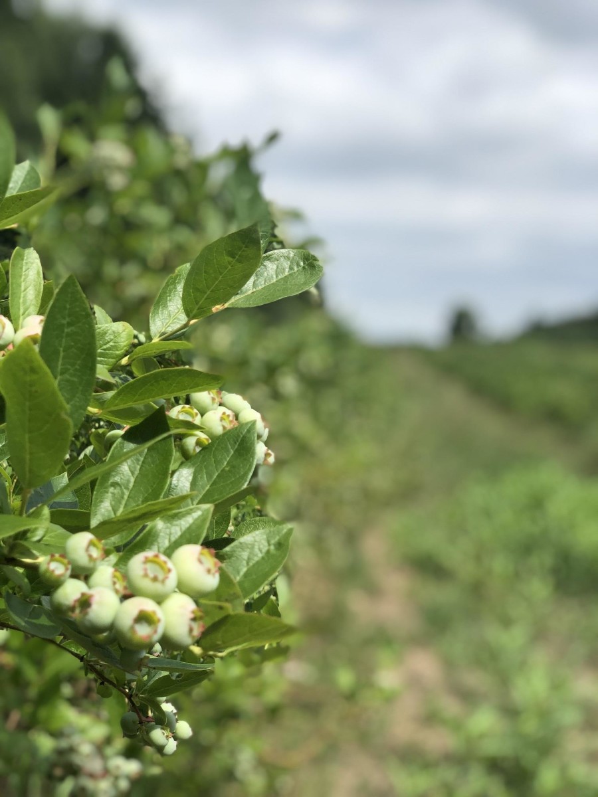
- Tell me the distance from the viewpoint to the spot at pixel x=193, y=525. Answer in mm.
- About 254 millimeters from the camera.
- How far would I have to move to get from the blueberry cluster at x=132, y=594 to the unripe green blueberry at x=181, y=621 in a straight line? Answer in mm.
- I'd say 14 millimeters.
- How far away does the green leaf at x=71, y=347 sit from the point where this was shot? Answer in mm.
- Maybe 247 millimeters.
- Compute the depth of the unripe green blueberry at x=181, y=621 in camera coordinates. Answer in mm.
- 237 millimeters, roughly.
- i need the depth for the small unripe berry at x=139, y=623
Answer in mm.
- It's about 233 millimeters away.
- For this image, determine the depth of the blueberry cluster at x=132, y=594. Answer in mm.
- 244 millimeters from the camera.
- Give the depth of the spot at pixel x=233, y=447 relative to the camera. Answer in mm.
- Maybe 278 millimeters.
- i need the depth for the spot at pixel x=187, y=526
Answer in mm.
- 255 millimeters from the camera.
